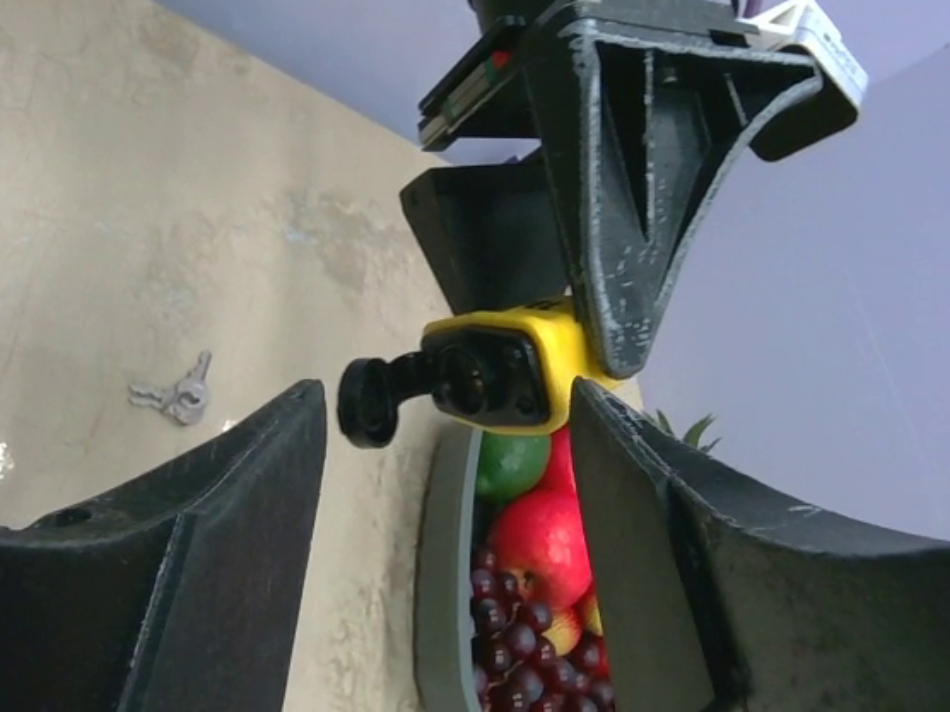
How far in front of the end effector tip, along its axis, is the yellow plastic-cased padlock? Use a full sentence.
The forward distance from the fingertips along the tool axis to the yellow plastic-cased padlock is 1.7 centimeters.
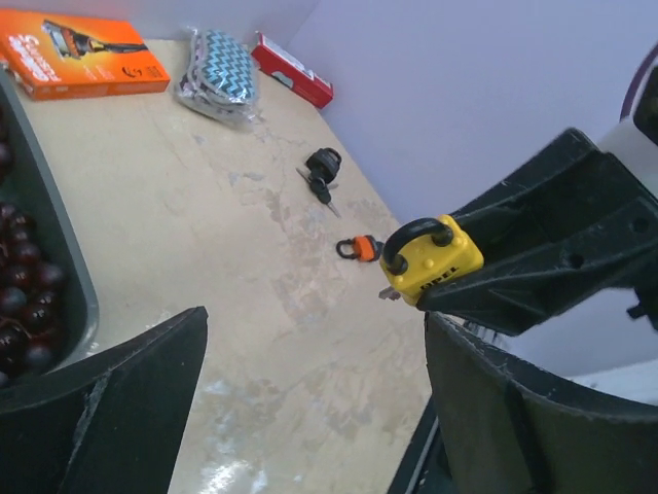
How far in front of the end effector tip, along its axis, is the fruit tray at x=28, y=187? Use a full sentence.
The forward distance from the fingertips along the tool axis to the fruit tray is 19.2 centimeters.
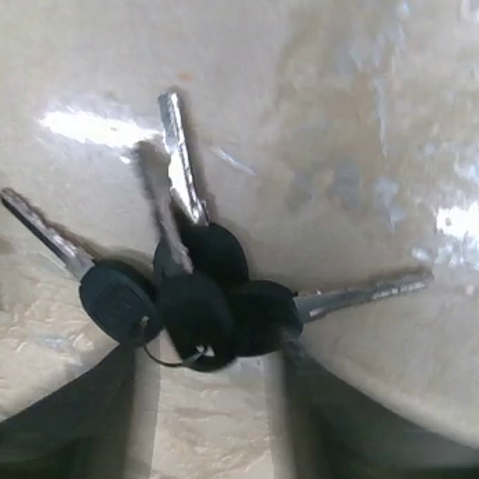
How far in front of the end effector tip, along its axis, is the black-headed key at x=196, y=315? Use a full sentence.
The forward distance from the fingertips along the tool axis to the black-headed key at x=196, y=315 is 0.6 centimeters.
